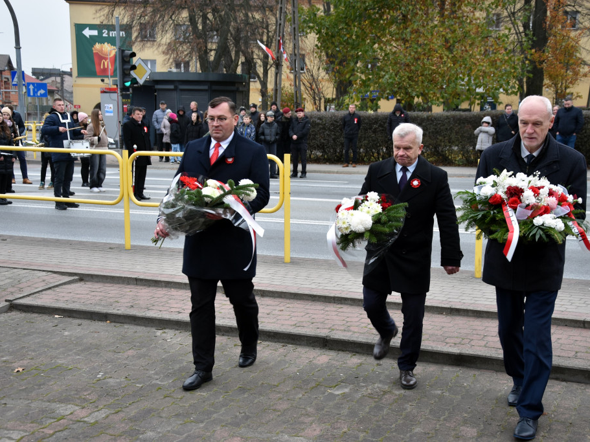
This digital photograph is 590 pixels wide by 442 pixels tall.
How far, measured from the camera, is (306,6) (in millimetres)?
41120

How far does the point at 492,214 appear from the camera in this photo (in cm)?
395

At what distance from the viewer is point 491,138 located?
21002 millimetres

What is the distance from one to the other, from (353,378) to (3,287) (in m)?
3.91

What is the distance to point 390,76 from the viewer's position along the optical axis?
24427mm

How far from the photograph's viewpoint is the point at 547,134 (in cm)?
411

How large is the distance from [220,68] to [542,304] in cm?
3726

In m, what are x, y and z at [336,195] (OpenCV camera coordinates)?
(0.93, -0.58, 15.25)

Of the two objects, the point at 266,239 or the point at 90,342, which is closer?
the point at 90,342

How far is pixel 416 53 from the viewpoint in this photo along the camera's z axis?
948 inches

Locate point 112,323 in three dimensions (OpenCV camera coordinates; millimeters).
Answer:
(-1615, 905, 6064)

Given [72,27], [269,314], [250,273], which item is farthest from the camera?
[72,27]

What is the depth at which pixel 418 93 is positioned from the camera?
965 inches

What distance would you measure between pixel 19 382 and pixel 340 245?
240cm

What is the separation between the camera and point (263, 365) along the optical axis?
5.09 metres

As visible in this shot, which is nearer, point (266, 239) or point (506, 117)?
point (266, 239)

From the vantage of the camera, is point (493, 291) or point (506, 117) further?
point (506, 117)

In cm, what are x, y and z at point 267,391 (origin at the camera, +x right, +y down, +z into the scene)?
(-19, 115, 460)

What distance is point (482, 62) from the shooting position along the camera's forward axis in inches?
951

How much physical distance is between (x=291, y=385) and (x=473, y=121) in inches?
730

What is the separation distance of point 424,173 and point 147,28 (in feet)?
104

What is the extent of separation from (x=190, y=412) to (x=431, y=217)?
203 cm

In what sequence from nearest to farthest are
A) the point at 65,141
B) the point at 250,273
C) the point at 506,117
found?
the point at 250,273, the point at 65,141, the point at 506,117
